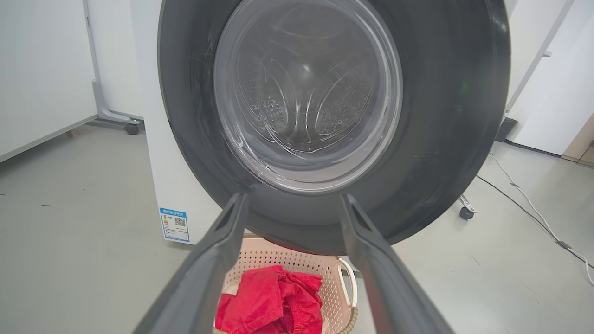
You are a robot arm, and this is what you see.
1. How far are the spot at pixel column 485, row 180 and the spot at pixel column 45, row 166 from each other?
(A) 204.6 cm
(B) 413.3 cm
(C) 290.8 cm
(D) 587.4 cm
A
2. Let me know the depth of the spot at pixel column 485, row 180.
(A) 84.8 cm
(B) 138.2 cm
B
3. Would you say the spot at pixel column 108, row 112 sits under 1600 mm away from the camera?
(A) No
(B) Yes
B
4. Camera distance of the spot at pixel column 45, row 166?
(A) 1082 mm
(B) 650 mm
B
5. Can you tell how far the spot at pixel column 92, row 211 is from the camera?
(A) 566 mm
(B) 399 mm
A
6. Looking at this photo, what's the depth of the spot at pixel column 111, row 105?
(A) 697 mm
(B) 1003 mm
B
